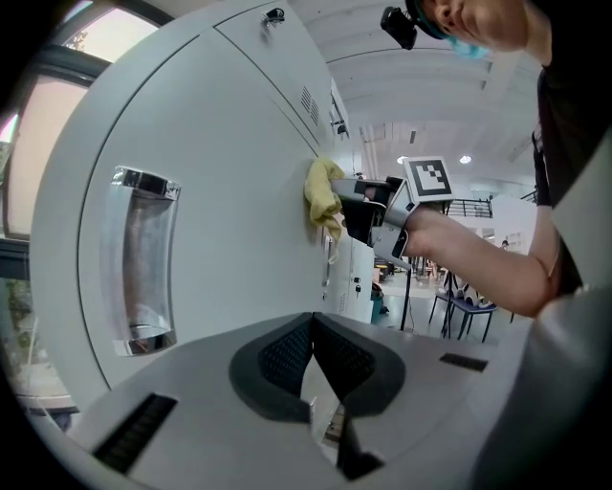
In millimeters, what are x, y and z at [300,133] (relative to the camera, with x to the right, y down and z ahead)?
(-13, -179, 200)

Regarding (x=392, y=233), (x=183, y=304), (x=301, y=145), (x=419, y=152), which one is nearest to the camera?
(x=183, y=304)

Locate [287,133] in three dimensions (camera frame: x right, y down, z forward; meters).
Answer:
(-0.030, -0.154, 0.171)

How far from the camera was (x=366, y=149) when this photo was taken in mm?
4523

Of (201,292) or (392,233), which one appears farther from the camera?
(392,233)

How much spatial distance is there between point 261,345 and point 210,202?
4.03 inches

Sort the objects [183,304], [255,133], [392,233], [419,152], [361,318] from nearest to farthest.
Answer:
1. [183,304]
2. [255,133]
3. [392,233]
4. [361,318]
5. [419,152]

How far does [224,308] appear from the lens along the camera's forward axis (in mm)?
106

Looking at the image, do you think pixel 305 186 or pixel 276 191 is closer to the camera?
pixel 276 191

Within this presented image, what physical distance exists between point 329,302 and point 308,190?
0.865ft

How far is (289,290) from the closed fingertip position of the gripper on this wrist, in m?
0.088

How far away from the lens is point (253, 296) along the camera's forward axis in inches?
5.35

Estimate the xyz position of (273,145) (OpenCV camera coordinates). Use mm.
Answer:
(-41, -117, 151)

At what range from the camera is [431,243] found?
0.518 ft

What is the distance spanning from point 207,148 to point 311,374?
0.421 meters

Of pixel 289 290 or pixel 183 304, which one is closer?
pixel 183 304

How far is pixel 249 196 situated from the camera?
12.8 centimetres

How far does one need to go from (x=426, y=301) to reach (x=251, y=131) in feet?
11.275

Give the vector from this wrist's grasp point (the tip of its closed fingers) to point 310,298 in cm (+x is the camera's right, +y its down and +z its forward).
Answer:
(-0.5, 4.2, 13.6)

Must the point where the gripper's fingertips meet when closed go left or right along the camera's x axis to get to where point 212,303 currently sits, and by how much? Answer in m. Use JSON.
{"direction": "left", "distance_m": 0.084}

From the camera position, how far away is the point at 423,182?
5.82 inches

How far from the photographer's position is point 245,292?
0.415ft

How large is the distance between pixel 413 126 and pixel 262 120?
5311 millimetres

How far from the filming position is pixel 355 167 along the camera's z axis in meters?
0.623

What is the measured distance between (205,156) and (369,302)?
1.190m

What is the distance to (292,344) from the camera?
0.079 m

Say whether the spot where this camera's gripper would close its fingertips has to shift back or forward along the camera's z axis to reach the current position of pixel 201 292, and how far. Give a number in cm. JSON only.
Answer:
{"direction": "back", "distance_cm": 2.0}
